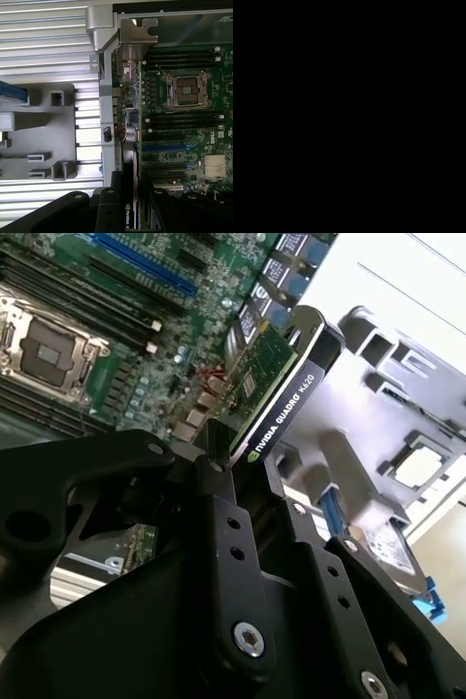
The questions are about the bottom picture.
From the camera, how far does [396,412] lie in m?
0.42

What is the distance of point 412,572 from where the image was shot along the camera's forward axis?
0.39m

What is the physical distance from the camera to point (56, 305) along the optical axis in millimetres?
335

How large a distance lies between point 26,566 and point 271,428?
3.43 inches

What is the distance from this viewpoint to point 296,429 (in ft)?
1.42

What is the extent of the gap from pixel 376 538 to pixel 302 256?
28.7cm

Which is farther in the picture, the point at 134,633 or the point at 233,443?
the point at 233,443

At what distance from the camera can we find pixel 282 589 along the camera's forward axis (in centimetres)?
8.6

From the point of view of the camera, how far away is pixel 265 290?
0.927 ft

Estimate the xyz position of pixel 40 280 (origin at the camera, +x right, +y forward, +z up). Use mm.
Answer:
(-167, 324, 161)

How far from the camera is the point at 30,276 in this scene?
0.32 m

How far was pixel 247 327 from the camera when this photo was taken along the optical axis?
0.29 m

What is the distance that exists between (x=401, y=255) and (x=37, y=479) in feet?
1.27

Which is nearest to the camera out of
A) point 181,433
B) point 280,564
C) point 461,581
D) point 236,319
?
point 280,564

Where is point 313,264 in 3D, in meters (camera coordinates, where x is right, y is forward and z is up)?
(0.047, 0.224, 0.118)

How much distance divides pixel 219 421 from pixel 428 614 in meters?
0.34

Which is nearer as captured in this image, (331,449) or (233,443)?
(233,443)

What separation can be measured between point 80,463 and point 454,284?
0.41 m

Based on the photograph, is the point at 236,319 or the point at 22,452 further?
the point at 236,319

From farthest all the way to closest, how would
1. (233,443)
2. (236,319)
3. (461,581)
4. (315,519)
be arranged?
(461,581)
(315,519)
(236,319)
(233,443)

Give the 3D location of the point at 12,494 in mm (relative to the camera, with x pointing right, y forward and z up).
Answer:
(-41, 69, -5)

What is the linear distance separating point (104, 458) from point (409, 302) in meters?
0.38

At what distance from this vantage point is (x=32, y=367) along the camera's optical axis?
14.30 inches
